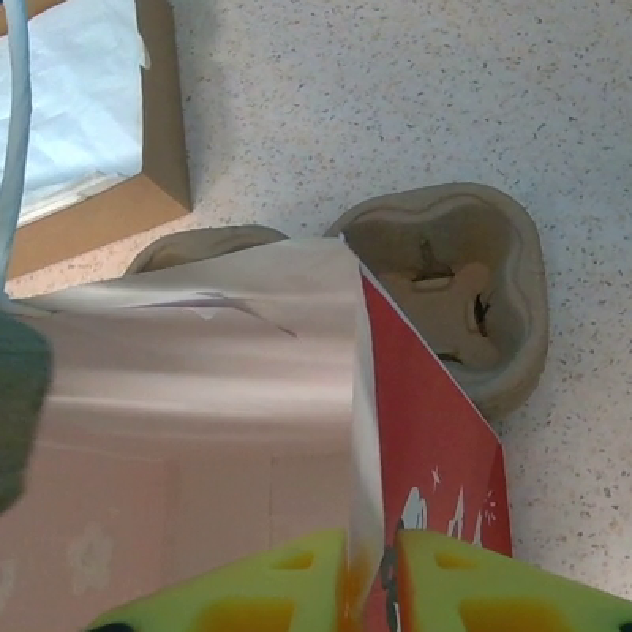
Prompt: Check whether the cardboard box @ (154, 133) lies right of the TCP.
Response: No

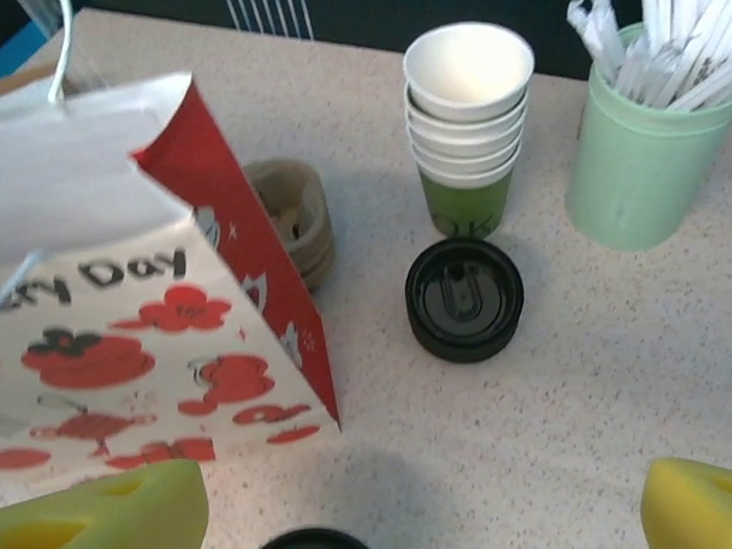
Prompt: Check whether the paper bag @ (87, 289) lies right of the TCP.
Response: No

